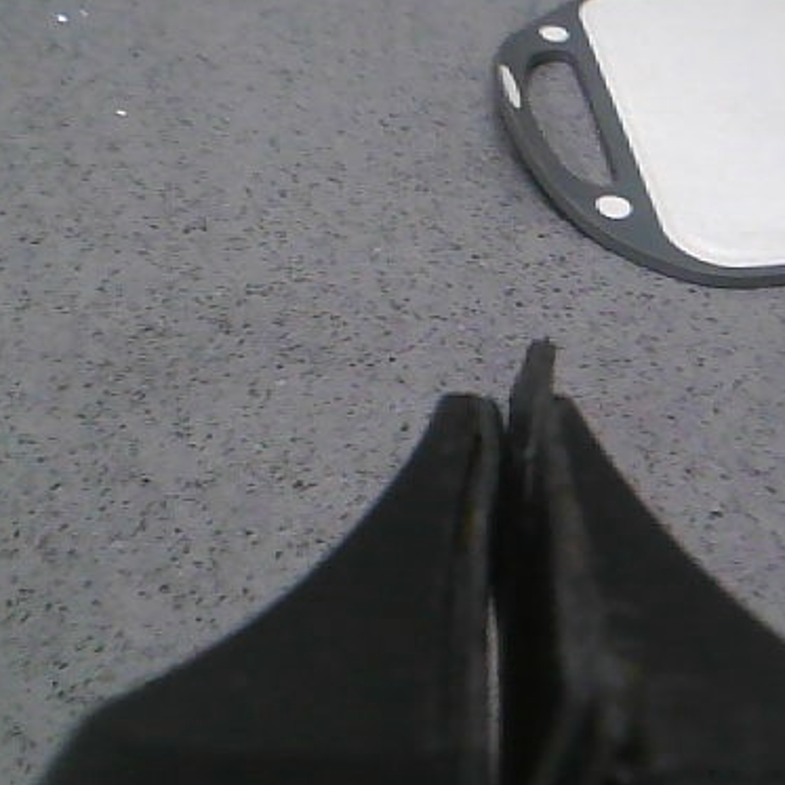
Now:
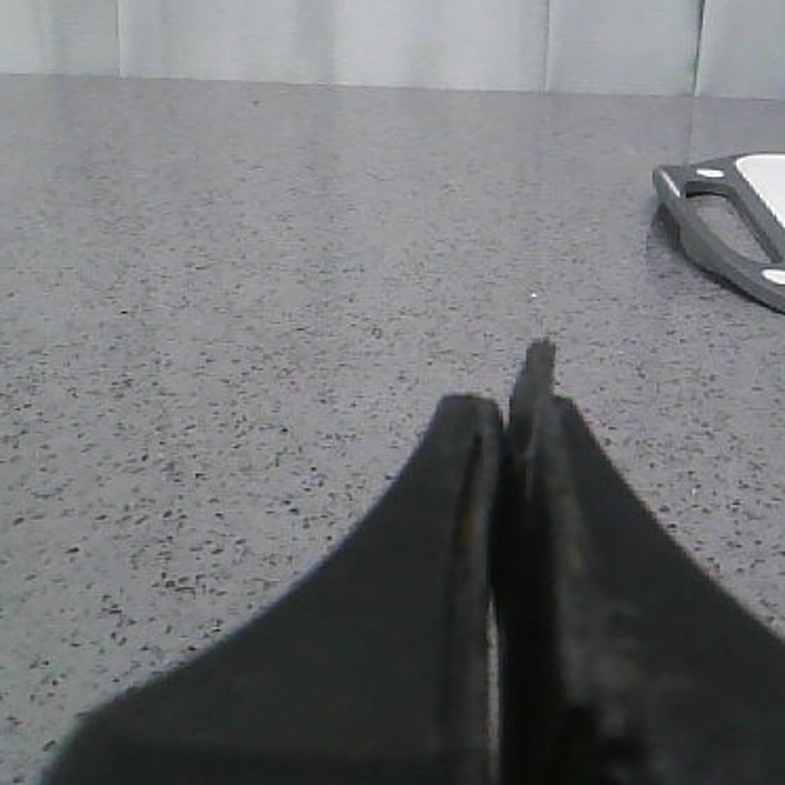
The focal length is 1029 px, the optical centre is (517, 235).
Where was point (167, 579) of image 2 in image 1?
[61, 696]
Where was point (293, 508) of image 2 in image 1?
[165, 588]
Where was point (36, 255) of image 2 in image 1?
out of view
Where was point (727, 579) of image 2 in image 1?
hidden
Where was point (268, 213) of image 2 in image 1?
[96, 139]
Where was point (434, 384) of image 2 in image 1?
[286, 398]
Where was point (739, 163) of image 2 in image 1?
[584, 10]
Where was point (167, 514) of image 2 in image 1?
[50, 613]
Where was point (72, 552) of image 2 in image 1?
out of view
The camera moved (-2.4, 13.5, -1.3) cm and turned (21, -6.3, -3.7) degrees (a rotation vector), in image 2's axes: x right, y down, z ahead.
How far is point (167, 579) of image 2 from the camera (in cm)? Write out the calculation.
Same point in image 1: (61, 696)
Lens distortion: small
With the camera's turn undone = (61, 696) rotated by (-21, 6.3, 3.7) degrees = (40, 1186)
Parallax in y = 1186 − 579 = 607 px
Pixels from centre = 1186 − 235 = 951 px
Depth = (focal length × move down − pixels from centre × move ahead) / parallax = (1029 × 13.5 − 951 × (-1.3)) / 607 = (13891.5 − (-1236.3)) / 607 = 15127.8 / 607 = 24.9 cm
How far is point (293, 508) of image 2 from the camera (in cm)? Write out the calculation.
Same point in image 1: (165, 588)
Lens distortion: small
With the camera's turn undone = (165, 588) rotated by (-21, 6.3, 3.7) degrees = (186, 1044)
Parallax in y = 1044 − 508 = 536 px
Pixels from centre = 1044 − 235 = 809 px
Depth = (focal length × move down − pixels from centre × move ahead) / parallax = (1029 × 13.5 − 809 × (-1.3)) / 536 = (13891.5 − (-1051.7)) / 536 = 14943.2 / 536 = 27.9 cm
